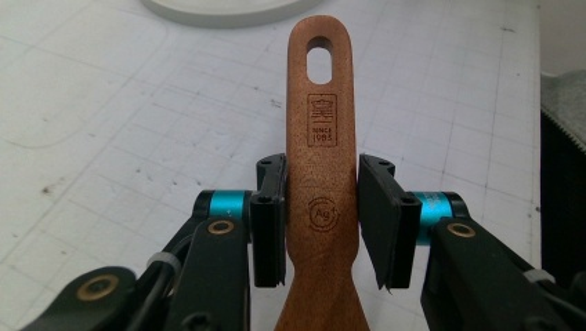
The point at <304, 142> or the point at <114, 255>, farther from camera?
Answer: the point at <114, 255>
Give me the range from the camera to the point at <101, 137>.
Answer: approx. 0.193 m
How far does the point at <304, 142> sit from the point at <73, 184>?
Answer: approx. 0.157 m
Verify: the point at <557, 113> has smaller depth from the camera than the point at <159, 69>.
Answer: nope
